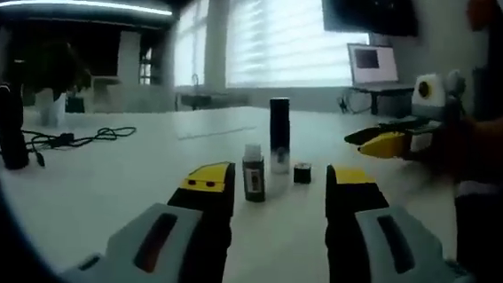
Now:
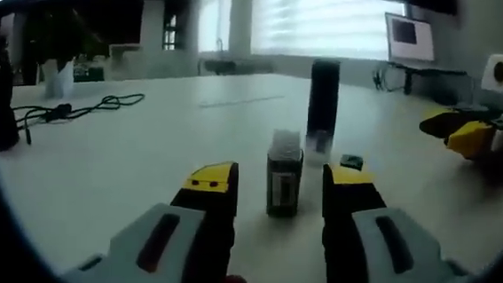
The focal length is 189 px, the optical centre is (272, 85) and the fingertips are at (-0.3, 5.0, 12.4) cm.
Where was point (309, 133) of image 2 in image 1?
[272, 150]
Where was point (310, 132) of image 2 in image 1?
[273, 149]
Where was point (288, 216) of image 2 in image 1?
[260, 206]
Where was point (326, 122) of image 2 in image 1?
[284, 141]
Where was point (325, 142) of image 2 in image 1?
[283, 155]
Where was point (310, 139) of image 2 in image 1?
[273, 154]
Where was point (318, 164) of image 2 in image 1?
[281, 172]
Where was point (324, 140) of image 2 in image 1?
[282, 154]
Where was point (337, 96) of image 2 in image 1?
[289, 121]
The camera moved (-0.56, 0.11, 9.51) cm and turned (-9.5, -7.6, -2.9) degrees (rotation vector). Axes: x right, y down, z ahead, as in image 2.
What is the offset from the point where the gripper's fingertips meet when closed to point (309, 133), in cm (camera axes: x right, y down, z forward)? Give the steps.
Same point in image 1: (272, 150)
Lens distortion: too large to triangulate
Depth ≈ 20.1 cm
Right of the camera ≈ 4.1 cm
Down from the camera ≈ 5.3 cm
Offset = (right, down, depth) − fingertips = (4.1, 5.3, 20.1) − (-0.3, 5.0, 12.4) = (4.4, 0.3, 7.7) cm
Would the fingertips close on that exact spot? no
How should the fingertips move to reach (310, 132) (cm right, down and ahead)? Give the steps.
Same point in image 1: (273, 149)
Lens distortion: too large to triangulate
Depth ≈ 19.9 cm
Right of the camera ≈ 4.2 cm
Down from the camera ≈ 5.1 cm
Offset = (right, down, depth) − fingertips = (4.2, 5.1, 19.9) − (-0.3, 5.0, 12.4) = (4.5, 0.1, 7.5) cm
Would the fingertips close on that exact spot? no
